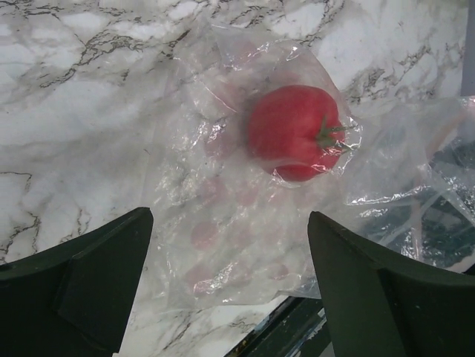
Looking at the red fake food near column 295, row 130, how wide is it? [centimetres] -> 8
